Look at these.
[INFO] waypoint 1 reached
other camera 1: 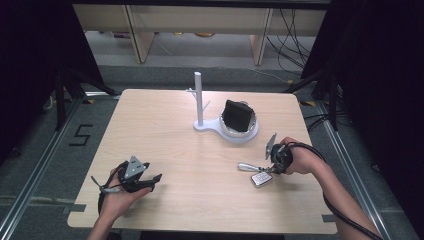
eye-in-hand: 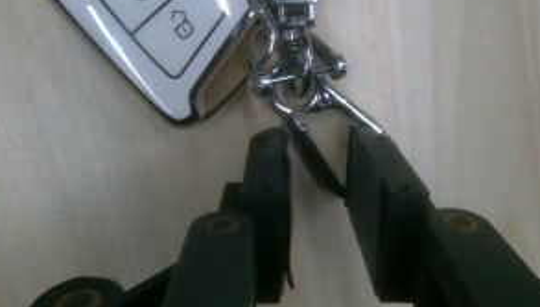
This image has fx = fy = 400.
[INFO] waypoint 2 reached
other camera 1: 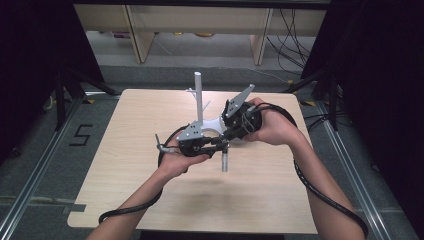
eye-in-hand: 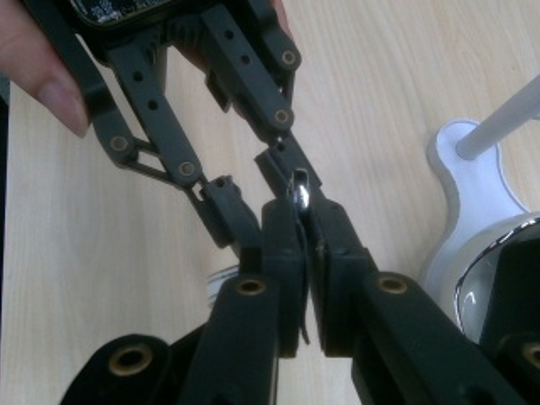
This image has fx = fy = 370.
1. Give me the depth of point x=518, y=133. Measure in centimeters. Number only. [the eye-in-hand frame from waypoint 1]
11.7
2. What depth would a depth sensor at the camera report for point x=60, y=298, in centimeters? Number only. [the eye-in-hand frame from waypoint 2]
27.6
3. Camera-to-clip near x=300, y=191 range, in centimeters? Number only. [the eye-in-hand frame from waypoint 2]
10.4
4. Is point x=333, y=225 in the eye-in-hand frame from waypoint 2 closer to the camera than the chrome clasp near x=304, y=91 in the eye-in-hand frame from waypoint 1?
Yes
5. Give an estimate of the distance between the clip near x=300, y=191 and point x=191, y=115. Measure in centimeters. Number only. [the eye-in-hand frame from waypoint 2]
24.2
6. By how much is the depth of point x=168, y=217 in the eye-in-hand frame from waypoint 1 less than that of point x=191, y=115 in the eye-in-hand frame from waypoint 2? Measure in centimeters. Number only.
20.0
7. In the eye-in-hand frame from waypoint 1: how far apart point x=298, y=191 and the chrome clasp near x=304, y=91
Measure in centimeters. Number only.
3.0
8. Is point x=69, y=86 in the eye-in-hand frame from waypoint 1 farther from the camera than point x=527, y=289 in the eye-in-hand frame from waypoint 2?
No
